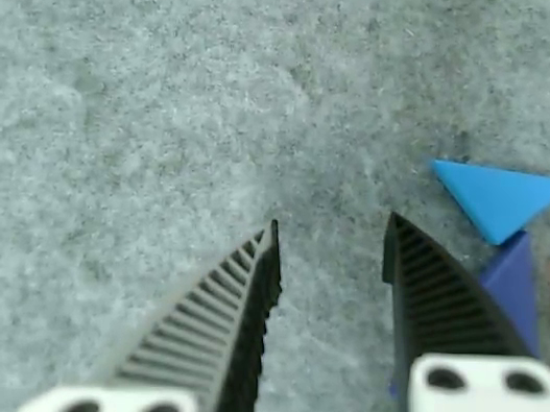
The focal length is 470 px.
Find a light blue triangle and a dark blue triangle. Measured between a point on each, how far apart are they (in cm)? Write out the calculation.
Light blue triangle: pixel (499, 200), depth ≈ 15.3 cm
Dark blue triangle: pixel (506, 279), depth ≈ 14.8 cm
Offset in the image plane ≈ 2.4 cm
Depth offset = 15.3 − 14.8 = 0.5 cm
Straight-line distance = √(offset in the image plane² + depth offset²) = √(2.4² + 0.5²) = 2.5 cm
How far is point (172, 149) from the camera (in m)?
0.158
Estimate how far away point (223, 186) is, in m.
0.157
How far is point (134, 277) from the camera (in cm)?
15.1
